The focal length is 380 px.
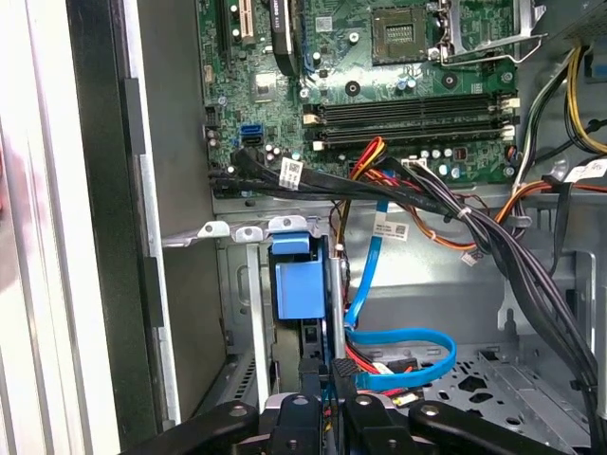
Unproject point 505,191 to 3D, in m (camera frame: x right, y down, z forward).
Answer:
(0.165, -0.032, 0.301)

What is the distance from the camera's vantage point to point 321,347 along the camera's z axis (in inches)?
7.06

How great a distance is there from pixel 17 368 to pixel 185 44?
0.344 metres

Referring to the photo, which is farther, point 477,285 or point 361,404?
point 477,285

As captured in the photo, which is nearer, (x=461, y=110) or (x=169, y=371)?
(x=169, y=371)

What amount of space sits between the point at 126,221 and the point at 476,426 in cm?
14.5

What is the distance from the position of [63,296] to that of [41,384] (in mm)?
93

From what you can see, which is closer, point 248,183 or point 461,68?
point 248,183

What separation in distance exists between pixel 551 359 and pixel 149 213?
0.940 ft

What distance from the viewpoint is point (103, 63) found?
15.1cm

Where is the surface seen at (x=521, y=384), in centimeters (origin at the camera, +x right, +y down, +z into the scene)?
(16.2, 11.2, 27.4)

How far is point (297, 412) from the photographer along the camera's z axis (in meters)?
0.106

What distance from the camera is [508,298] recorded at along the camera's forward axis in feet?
0.854

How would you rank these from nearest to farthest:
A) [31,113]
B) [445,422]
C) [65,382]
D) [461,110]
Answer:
[445,422] → [461,110] → [31,113] → [65,382]

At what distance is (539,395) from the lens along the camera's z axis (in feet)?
0.843

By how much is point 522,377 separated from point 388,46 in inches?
10.78

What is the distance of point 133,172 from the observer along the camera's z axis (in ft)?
0.520

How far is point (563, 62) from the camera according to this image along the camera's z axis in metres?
0.276

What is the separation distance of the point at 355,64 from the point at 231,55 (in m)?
0.098

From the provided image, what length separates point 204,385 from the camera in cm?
25.8

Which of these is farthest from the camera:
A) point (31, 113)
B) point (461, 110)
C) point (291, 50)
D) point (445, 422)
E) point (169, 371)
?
point (31, 113)

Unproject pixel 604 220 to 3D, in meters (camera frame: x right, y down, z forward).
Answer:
(0.165, -0.006, 0.203)

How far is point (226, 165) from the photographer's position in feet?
1.004
